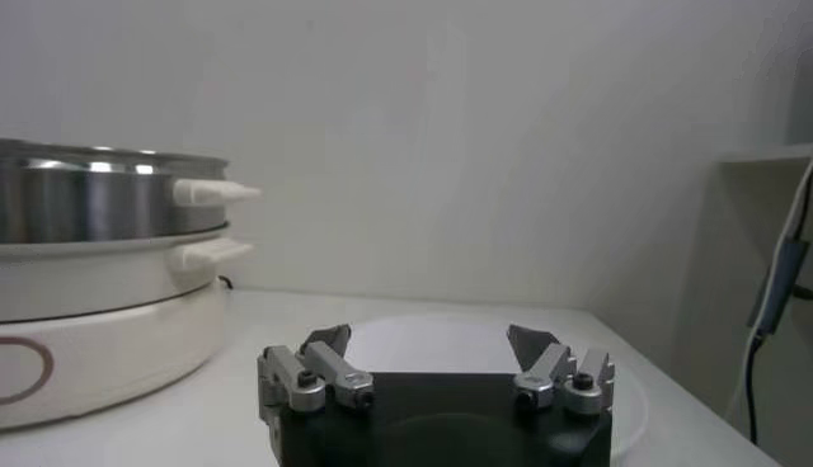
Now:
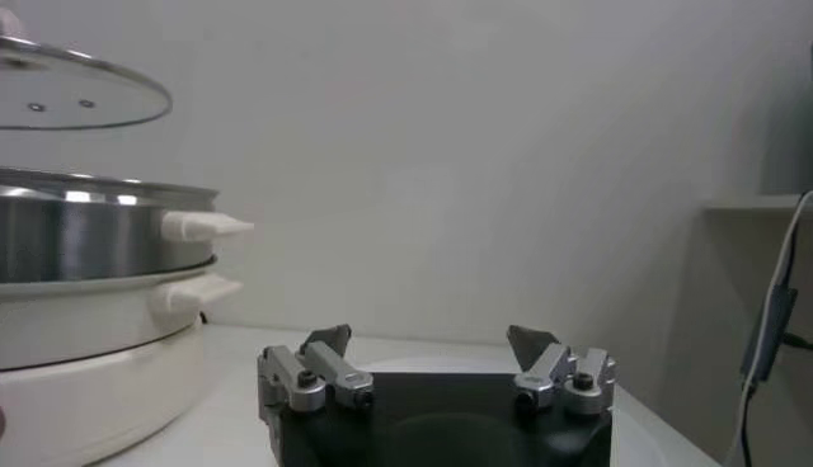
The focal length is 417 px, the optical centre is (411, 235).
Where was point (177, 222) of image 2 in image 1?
[186, 189]
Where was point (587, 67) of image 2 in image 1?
[597, 22]
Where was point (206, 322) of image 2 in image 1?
[231, 288]
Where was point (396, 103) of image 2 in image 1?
[402, 69]
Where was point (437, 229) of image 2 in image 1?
[446, 193]
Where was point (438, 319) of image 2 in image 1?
[449, 280]
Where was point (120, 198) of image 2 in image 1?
[137, 168]
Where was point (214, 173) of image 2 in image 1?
[230, 146]
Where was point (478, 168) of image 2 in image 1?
[485, 131]
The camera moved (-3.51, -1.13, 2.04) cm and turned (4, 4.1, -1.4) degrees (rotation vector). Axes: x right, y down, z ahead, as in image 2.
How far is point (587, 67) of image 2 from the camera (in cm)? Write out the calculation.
In image 1: (597, 22)
Lens distortion: small
Without the rotation = (597, 22) rotated by (-4, -4.1, 1.4) degrees = (562, 67)
Parallax in x = 562 − 587 = -25 px
Pixels from centre = 562 − 411 = 151 px
Depth = (focal length × move right − pixels from centre × move ahead) ÷ parallax = (417 × (-3.51) − 151 × 2.04) ÷ (-25) = (-1463.67 − 308.04) ÷ (-25) = -1771.71 ÷ (-25) = 70.9 cm
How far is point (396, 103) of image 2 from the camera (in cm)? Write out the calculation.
In image 1: (402, 69)
Lens distortion: small
Without the rotation = (402, 69) rotated by (-4, -4.1, 1.4) degrees = (376, 101)
Parallax in x = 376 − 396 = -20 px
Pixels from centre = 376 − 411 = -35 px
Depth = (focal length × move right − pixels from centre × move ahead) ÷ parallax = (417 × (-3.51) − (-35) × 2.04) ÷ (-20) = (-1463.67 − (-71.4)) ÷ (-20) = -1392.27 ÷ (-20) = 69.6 cm
